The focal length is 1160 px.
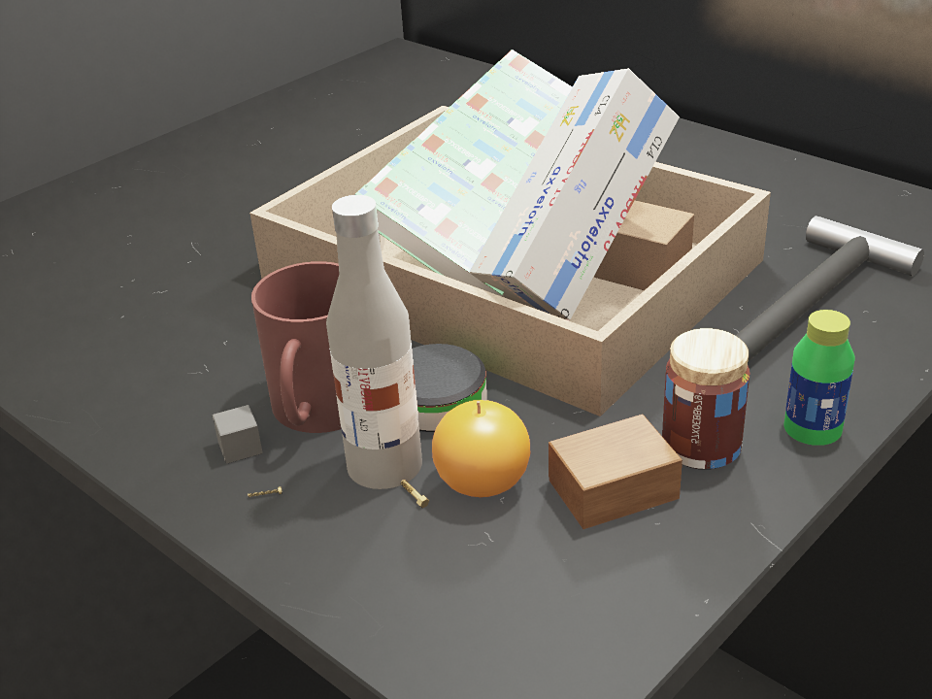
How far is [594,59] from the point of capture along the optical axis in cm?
151.1

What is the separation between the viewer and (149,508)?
0.90 metres

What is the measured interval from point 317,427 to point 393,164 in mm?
265

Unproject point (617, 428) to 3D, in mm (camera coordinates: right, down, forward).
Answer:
(115, 60, 882)

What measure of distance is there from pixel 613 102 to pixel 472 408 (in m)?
0.30

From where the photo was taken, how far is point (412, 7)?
169.8 cm

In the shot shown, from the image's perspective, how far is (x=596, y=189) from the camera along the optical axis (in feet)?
3.22

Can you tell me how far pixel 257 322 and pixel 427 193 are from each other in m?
0.22

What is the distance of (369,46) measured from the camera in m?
1.68

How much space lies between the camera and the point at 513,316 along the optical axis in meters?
0.96

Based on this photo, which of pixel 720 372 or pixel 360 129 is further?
pixel 360 129

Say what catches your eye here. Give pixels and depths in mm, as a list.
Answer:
- bolt [416,494]: 883 mm
- box [647,245]: 1078 mm

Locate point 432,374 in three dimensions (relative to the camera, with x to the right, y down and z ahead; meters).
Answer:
(-0.028, 0.020, 0.960)

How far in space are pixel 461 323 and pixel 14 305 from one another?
46.6cm

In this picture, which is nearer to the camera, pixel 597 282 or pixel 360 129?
pixel 597 282

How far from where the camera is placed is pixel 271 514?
34.73 inches

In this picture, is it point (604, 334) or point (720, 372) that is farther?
point (604, 334)

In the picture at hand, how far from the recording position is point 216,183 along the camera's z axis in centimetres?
135.0
